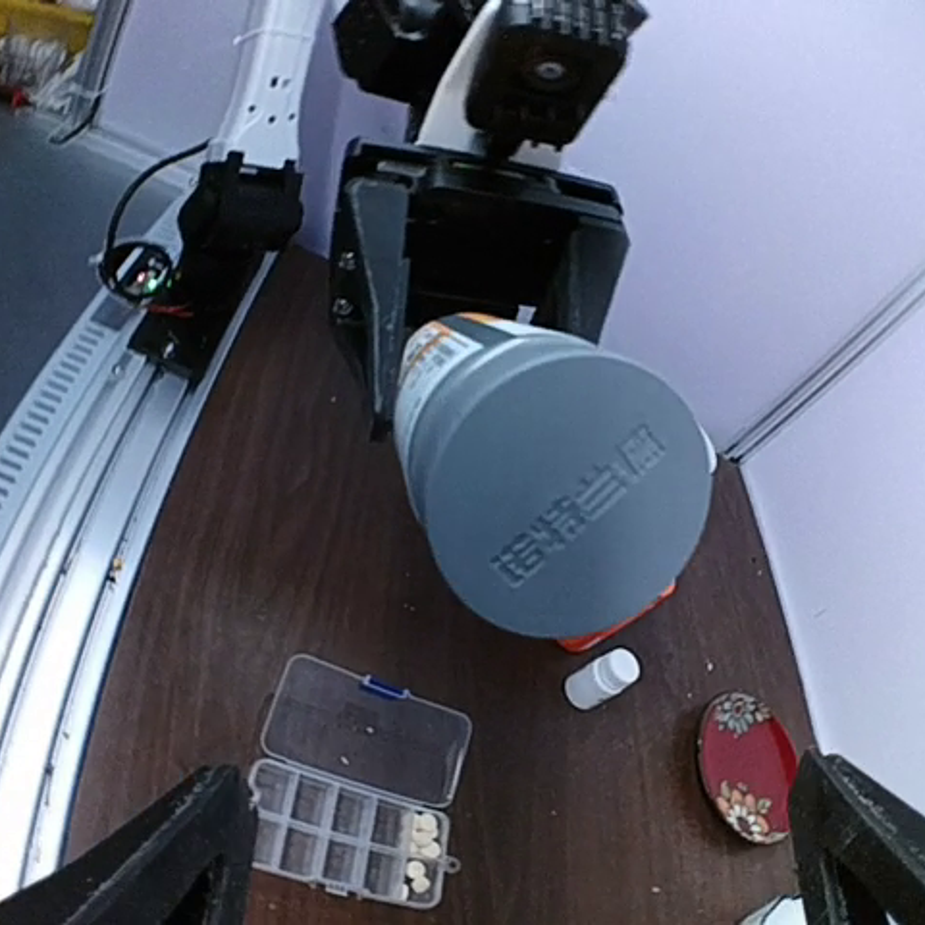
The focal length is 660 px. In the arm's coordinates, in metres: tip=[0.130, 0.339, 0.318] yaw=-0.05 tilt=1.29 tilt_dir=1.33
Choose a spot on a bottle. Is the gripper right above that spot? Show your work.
Bottle: pixel (607, 675)
Going straight down, the gripper lands at: (210, 907)
Gap right in the picture ≈ 0.245 m
Gap up in the picture ≈ 0.203 m
Picture right, in the arm's axes = (cos(yaw), sin(yaw)) = (cos(-0.05), sin(-0.05)) = (0.999, -0.050)
Picture up, in the arm's axes = (-sin(yaw), cos(yaw)) = (0.050, 0.999)
Move = gap right × picture right + gap up × picture up = 0.245 × (0.999, -0.050) + 0.203 × (0.050, 0.999) = (0.255, 0.191) m
Target = tip + move = (0.130, 0.339) + (0.255, 0.191) = (0.385, 0.530) m
Distance to move = √(0.255² + 0.191²) = 0.319 m
Lined up (within 0.02 m)? 0.319 ≥ 0.02, so no
